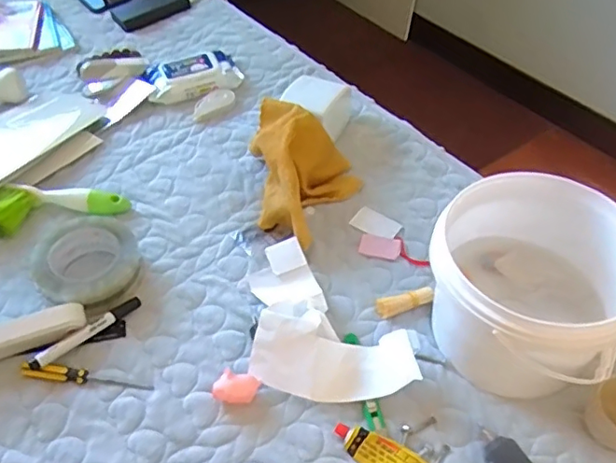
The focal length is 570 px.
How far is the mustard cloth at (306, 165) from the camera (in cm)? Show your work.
Opposite edges: (305, 108), (305, 250)
Real size across the line of sight ≈ 19.4 cm
Size in pixels = 250 − 108 = 142 px
Depth = focal length × real size / size in pixels = 570 × 19.4 / 142 = 77.9 cm
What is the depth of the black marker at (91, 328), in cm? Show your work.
Opposite edges: (29, 368), (140, 301)
Real size across the line of sight ≈ 14.7 cm
Size in pixels = √((140 − 29)² + (368 − 301)²) = 130 px
Depth = focal length × real size / size in pixels = 570 × 14.7 / 130 = 64.5 cm
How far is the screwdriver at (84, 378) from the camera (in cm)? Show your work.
Opposite edges: (20, 369), (153, 387)
Real size across the line of sight ≈ 14.5 cm
Size in pixels = √((153 − 20)² + (387 − 369)²) = 134 px
Depth = focal length × real size / size in pixels = 570 × 14.5 / 134 = 61.7 cm
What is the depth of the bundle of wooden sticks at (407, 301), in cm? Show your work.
Opposite edges: (375, 310), (433, 296)
Real size across the line of sight ≈ 7.1 cm
Size in pixels = √((433 − 375)² + (310 − 296)²) = 60 px
Depth = focal length × real size / size in pixels = 570 × 7.1 / 60 = 67.5 cm
